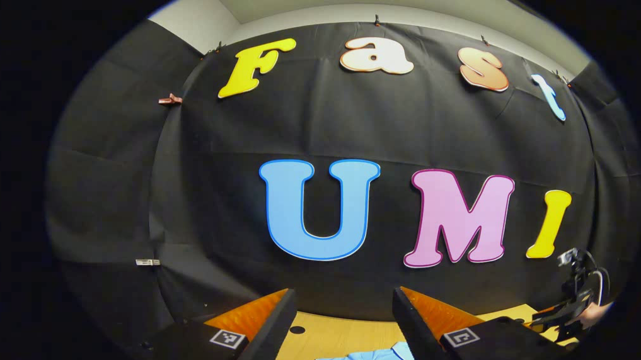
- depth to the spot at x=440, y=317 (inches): 2.7
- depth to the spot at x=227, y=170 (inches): 24.0
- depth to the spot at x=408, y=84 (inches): 19.3
